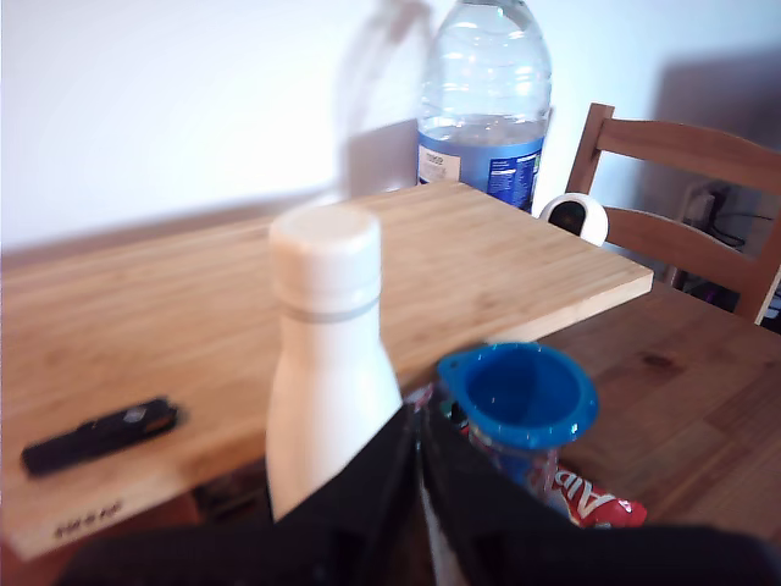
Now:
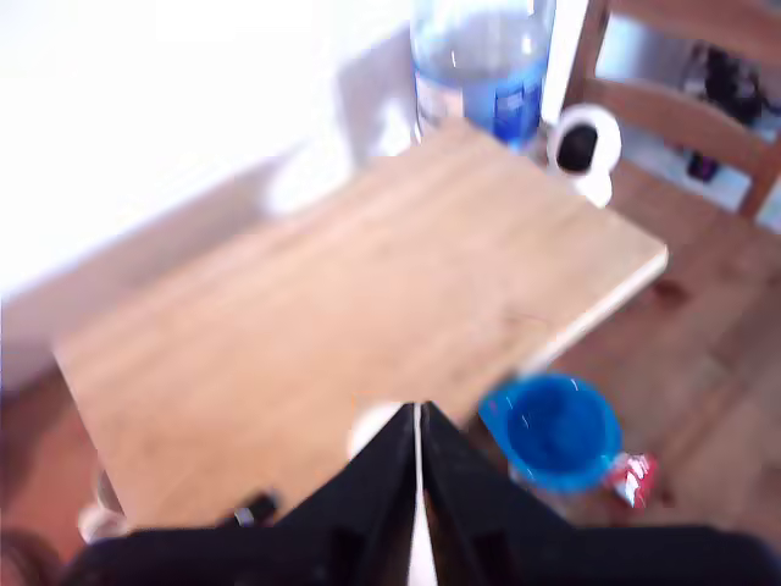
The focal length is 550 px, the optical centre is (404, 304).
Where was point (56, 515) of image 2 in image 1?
out of view
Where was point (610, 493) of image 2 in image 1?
hidden
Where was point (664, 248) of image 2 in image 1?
[650, 273]
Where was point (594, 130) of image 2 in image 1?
[583, 206]
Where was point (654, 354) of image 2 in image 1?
[643, 415]
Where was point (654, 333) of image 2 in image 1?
[643, 397]
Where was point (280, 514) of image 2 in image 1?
[180, 425]
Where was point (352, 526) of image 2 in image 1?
on the gripper
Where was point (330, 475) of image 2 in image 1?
[252, 398]
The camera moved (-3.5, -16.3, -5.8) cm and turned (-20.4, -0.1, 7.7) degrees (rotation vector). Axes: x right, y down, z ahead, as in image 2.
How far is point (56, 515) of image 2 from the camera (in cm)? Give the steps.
Match in image 1: out of view, so can't triangulate
Depth by eye ≈ 50.1 cm
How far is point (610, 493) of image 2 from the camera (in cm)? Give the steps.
Match in image 1: hidden, so can't triangulate
Depth by eye ≈ 48.4 cm
